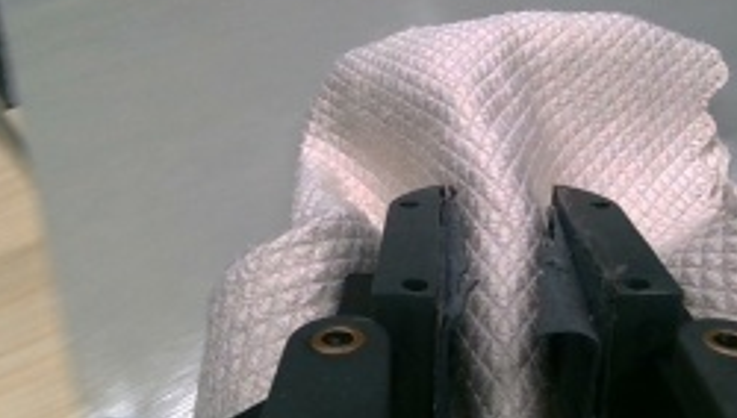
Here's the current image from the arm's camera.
What distance is there between the pale pink quilted cloth at (x=529, y=125) and the surface at (x=440, y=201)?
[A] 2 centimeters [B] 10 centimeters [C] 6 centimeters [D] 3 centimeters
D
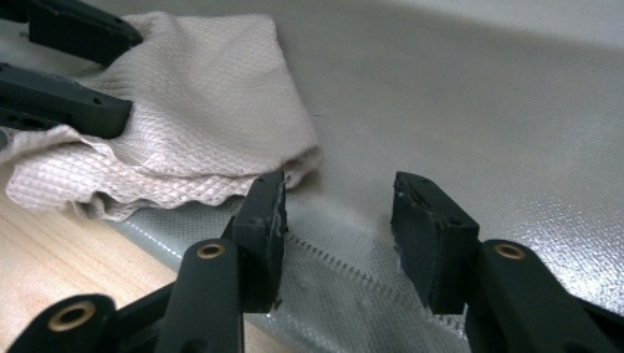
What distance is there between the surface at (x=28, y=199) and the cloth at (x=199, y=88)?
[A] 11 centimeters [B] 7 centimeters [C] 17 centimeters
B
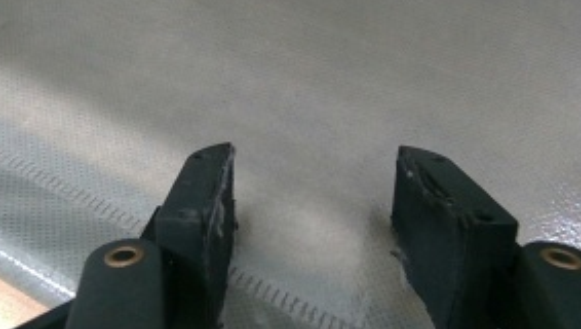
What distance is there between the silver foil sheet at (x=354, y=38) and the surface at (x=159, y=251)?
[A] 6 centimeters [B] 11 centimeters
B
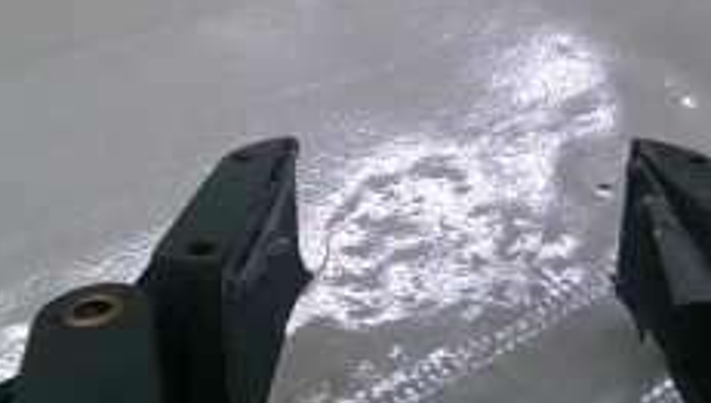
What distance is there between the surface at (x=675, y=112) and the glossy sheet at (x=220, y=19)?
[A] 30 centimeters [B] 21 centimeters
B
